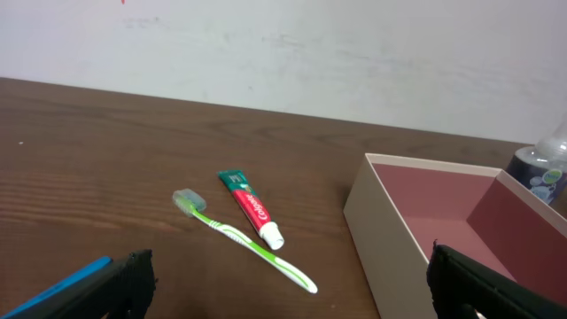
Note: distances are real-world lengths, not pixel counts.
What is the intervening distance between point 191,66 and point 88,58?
7.33 inches

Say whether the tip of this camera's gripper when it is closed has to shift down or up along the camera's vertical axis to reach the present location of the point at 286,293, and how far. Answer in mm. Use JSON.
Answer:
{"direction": "down", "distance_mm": 90}

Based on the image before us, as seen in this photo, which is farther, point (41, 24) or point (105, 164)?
point (41, 24)

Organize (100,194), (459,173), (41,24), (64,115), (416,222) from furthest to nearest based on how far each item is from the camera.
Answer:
(41,24) → (64,115) → (416,222) → (459,173) → (100,194)

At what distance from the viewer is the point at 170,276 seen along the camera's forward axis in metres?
0.260

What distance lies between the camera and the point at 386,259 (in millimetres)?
258

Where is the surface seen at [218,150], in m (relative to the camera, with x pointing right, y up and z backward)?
(-0.105, 0.016, -0.450)

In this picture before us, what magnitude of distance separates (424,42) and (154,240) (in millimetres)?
579

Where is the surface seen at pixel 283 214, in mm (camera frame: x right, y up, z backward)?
(-2, -67, -354)

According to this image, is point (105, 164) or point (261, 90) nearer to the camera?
point (105, 164)

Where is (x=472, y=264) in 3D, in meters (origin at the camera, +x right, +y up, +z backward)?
(0.050, -0.028, -0.076)

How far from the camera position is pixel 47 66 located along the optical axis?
0.527m

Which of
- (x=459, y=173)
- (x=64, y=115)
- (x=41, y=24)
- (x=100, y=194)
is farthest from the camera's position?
(x=41, y=24)

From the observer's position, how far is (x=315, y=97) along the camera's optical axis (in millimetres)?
605

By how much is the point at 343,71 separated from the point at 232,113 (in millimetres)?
238

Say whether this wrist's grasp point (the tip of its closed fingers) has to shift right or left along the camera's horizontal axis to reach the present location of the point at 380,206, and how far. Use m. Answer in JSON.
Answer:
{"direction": "right", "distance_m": 0.091}

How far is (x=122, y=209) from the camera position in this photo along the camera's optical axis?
315 mm

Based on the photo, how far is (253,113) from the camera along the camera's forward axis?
0.589 metres

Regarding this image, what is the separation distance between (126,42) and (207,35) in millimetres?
147

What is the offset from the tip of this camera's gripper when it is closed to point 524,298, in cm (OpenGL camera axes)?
(5.2, 0.4, 3.5)

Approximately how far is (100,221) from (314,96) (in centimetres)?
44.3

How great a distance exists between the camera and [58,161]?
0.361 m

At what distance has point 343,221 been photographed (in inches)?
14.32

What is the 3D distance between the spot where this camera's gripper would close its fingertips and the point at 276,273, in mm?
203

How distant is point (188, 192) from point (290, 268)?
15.0cm

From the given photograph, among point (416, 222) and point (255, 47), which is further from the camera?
point (255, 47)

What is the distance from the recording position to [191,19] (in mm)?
504
